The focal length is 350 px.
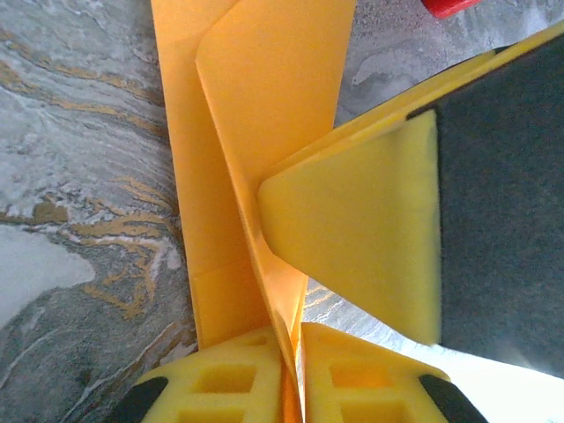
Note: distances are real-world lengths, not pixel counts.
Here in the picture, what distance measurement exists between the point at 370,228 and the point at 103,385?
0.06m

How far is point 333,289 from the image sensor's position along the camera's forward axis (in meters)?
0.06

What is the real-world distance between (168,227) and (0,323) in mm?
34

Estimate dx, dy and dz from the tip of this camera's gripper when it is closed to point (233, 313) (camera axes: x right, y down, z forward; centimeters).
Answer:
(-1.5, -0.9, -0.6)

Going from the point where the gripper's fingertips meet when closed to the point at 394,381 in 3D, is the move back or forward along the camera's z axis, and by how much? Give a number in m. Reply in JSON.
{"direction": "back", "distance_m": 0.032}

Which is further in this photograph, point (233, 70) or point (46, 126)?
point (233, 70)

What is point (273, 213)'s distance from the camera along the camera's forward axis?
0.242 feet

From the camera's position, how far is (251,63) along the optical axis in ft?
0.30

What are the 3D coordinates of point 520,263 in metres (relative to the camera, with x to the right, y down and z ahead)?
(0.033, 0.007, 0.048)

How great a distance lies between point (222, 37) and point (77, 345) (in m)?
0.08

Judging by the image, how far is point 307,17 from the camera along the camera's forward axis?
10.4cm

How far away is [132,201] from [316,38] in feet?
0.24

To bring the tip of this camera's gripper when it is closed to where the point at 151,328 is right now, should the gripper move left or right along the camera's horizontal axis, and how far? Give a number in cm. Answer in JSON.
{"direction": "left", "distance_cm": 3.1}

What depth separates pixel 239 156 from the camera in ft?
0.29

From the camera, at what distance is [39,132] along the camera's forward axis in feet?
0.21

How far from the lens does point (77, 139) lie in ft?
0.23

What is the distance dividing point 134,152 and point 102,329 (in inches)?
1.48

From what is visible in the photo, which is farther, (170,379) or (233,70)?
(233,70)

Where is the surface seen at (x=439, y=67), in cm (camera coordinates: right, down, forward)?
(7.1, -6.7, 16.0)

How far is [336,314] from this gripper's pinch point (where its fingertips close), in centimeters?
2.5

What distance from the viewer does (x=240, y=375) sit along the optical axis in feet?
0.23

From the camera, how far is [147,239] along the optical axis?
0.08m

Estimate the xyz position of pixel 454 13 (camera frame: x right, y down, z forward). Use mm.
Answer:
(79, -93, 160)

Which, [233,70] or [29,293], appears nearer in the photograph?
[29,293]

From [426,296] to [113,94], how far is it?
0.236 ft
